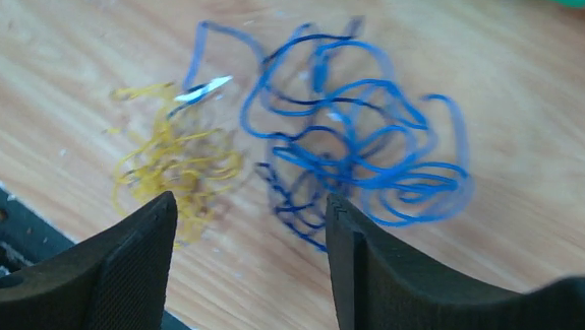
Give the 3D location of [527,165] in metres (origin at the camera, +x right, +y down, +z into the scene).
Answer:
(0.115, 0.000, 0.220)

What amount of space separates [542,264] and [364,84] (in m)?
0.124

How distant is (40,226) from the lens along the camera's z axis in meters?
0.251

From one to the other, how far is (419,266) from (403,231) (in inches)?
5.62

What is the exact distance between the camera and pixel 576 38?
0.704 ft

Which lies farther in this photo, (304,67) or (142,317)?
(304,67)

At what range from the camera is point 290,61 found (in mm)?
225

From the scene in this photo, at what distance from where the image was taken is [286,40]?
0.225m

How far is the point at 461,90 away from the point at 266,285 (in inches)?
5.55

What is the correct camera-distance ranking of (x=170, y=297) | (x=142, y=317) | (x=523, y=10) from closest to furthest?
(x=142, y=317), (x=523, y=10), (x=170, y=297)

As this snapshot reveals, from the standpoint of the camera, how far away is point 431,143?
0.222 meters

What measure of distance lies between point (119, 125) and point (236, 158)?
68 mm

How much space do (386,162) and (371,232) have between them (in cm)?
12.0

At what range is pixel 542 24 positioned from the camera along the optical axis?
8.48 inches

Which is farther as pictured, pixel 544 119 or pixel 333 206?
pixel 544 119

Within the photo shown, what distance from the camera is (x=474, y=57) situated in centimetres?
21.9

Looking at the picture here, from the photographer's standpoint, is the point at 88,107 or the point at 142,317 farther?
the point at 88,107

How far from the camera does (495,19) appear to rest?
217 mm

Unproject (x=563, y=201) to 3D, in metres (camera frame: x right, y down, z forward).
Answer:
(0.132, 0.018, 0.220)

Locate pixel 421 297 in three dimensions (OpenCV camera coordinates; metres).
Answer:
(0.018, 0.018, 0.063)

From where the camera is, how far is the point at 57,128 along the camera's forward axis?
0.776 ft

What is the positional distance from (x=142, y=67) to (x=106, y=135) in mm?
43

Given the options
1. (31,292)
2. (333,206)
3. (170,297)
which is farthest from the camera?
(170,297)
